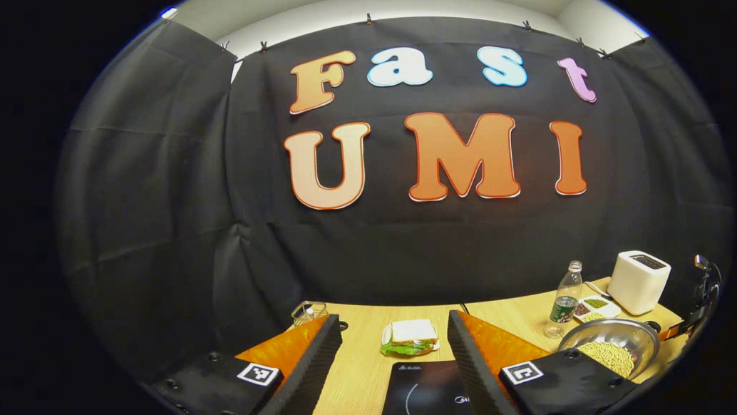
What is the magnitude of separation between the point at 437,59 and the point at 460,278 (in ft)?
2.90

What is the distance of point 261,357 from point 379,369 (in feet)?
1.40

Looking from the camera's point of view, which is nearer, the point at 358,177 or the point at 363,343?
the point at 363,343

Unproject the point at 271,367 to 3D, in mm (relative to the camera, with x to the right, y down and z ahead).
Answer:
(-45, 78, 70)

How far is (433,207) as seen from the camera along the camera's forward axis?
670 millimetres

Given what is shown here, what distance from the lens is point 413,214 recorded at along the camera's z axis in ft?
2.26

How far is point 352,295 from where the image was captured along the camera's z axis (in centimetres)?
77.4

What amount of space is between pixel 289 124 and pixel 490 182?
0.76 m

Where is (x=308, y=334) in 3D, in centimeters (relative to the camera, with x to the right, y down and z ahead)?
(-3.6, 8.2, 11.0)

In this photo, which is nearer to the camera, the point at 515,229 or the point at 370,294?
the point at 515,229

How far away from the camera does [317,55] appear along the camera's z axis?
2.515 feet

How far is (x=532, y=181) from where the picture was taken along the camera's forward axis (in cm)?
59.3

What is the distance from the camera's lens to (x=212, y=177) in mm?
725

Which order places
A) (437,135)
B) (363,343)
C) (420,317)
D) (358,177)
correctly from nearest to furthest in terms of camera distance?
(363,343)
(420,317)
(437,135)
(358,177)

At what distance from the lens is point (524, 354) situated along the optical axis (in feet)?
0.21

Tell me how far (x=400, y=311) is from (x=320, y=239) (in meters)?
0.39

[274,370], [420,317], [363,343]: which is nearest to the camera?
[274,370]

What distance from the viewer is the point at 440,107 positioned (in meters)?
0.64

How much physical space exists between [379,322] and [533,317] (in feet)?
1.45

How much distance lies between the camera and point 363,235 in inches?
28.99

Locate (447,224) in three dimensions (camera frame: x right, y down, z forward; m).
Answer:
(0.241, 0.057, 0.662)

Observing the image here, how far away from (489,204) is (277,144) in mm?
803
